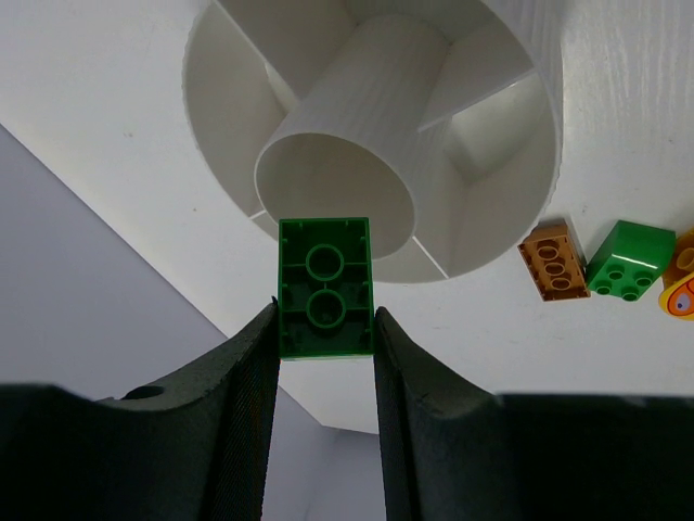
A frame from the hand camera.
[request] Which direction and how far sideways to align the fingertips with the white divided dish at (478, 163)?
[reply] 78 millimetres right
[request] if the hand moves 90 millimetres straight ahead, does it still fall short of the white divided dish at (478, 163)
Yes or no?
[reply] yes
[request] Does the hand's line of travel pass the green brick at (323, 288) at a distance of 20 millimetres or less? Yes or no?
[reply] yes
[request] How far does the hand need to go straight ahead to be even with the green brick at (323, 288)?
[reply] 5 millimetres
